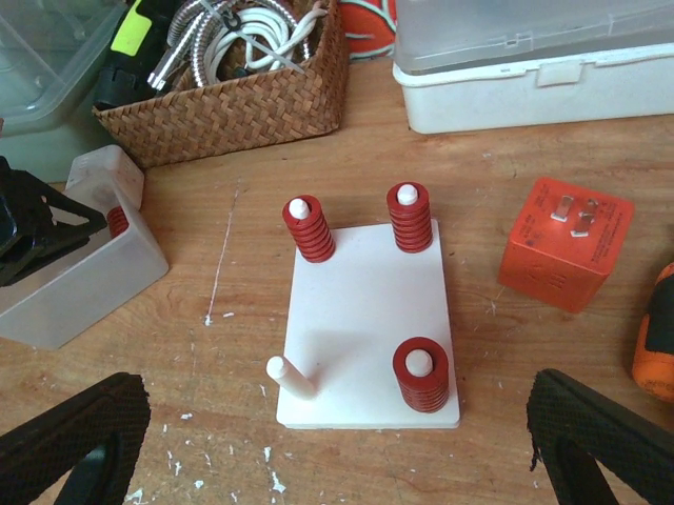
[request] How far away does the spot at pixel column 410, row 361 sit from the point where this was shot?
[reply] 21.9 centimetres.
[request] How far away does the spot at pixel column 34, row 113 sit from the point where this was shot?
[reply] 40.7 centimetres.
[request] How far away does the spot at pixel column 430, row 66 sit from the point where this was shot?
[reply] 34.5 centimetres.
[request] How far away does the spot at pixel column 577, row 275 sit from the point where this was shot?
[reply] 24.6 centimetres.
[request] How far away does the spot at pixel column 151, row 471 sit from the point where this was shot?
[reply] 29.1 centimetres.
[request] How far away does the spot at pixel column 572, row 93 sit from the point where this was shot?
[reply] 34.6 centimetres.
